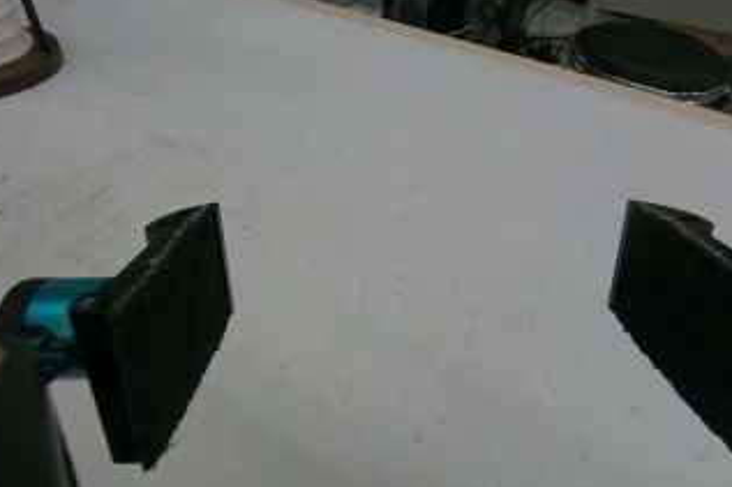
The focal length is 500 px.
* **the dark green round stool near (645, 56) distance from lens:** 38.3 inches
